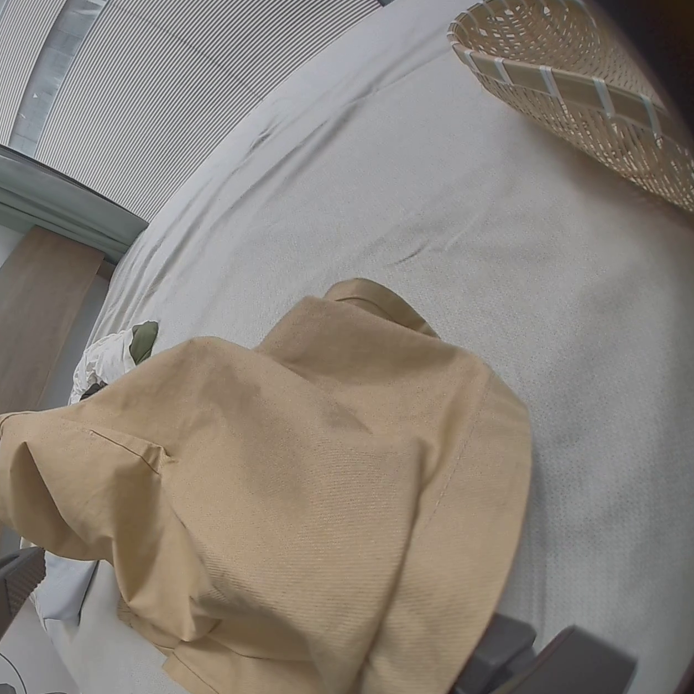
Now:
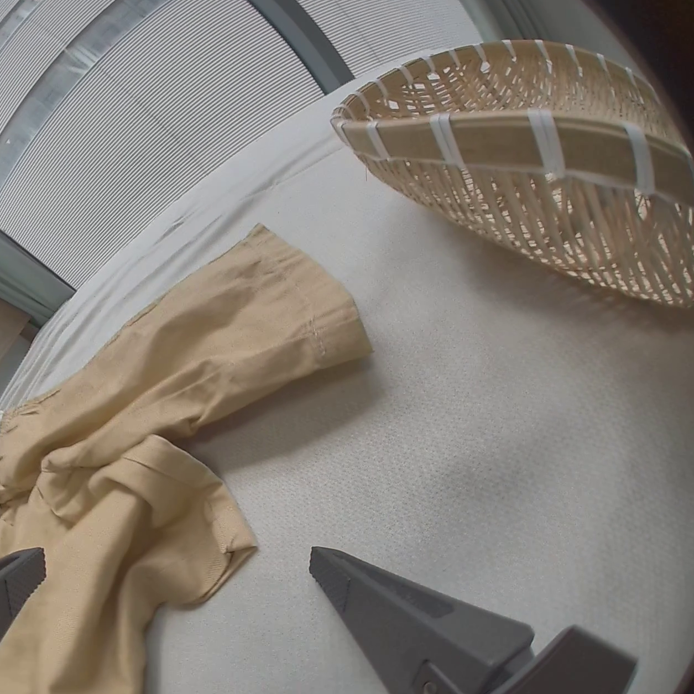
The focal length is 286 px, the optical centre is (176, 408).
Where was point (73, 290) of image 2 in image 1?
[146, 221]
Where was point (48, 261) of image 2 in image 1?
[116, 196]
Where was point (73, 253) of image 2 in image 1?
[141, 184]
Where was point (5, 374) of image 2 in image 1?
[89, 312]
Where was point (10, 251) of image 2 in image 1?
[77, 192]
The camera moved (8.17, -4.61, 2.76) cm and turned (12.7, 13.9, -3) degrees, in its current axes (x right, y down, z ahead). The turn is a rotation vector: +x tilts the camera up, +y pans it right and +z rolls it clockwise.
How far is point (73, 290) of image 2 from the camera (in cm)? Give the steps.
In image 1: (146, 221)
Lens distortion: too large to triangulate
Estimated depth ≈ 121.8 cm
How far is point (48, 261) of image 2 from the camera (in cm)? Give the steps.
In image 1: (116, 196)
Lens distortion: too large to triangulate
Estimated depth ≈ 117.4 cm
